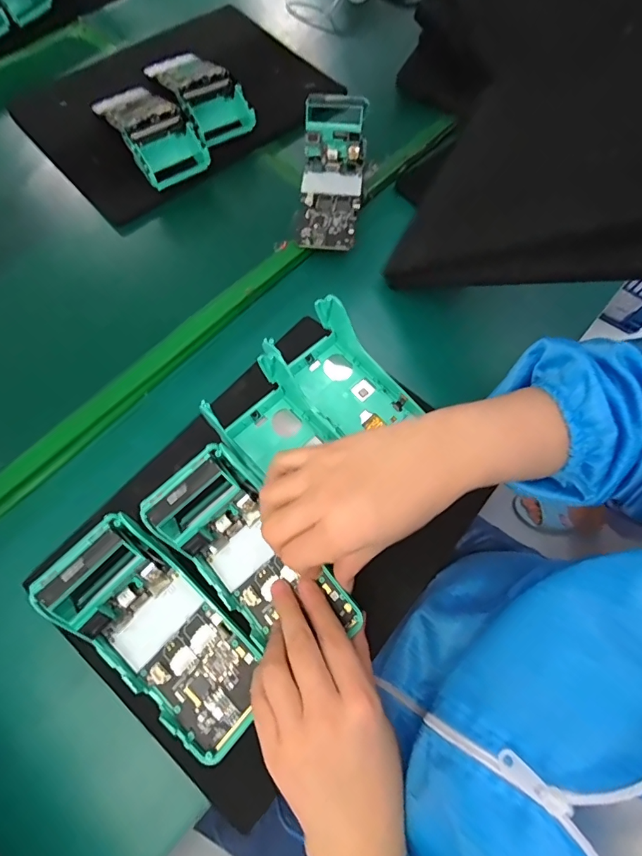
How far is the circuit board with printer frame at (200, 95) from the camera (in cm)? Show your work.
Edge pixels: (174, 56), (242, 136)
True span ≈ 12.3 cm
Span in the image = √((242 - 174)² + (136 - 56)²) = 105 px
Focal length ≈ 440 px
Depth = focal length · true span / span in the image = 440 · 12.3 / 105 = 51.5 cm
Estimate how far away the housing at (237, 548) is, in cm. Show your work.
Edge pixels: (196, 455), (352, 637)
True span ≈ 17.6 cm
Span in the image = √((352 - 196)² + (637 - 455)²) = 240 px
Depth = focal length · true span / span in the image = 440 · 17.6 / 240 = 32.3 cm
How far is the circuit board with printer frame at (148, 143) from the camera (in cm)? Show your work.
Edge pixels: (122, 92), (190, 178)
True span ≈ 12.1 cm
Span in the image = √((190 - 122)² + (178 - 92)²) = 110 px
Depth = focal length · true span / span in the image = 440 · 12.1 / 110 = 48.4 cm
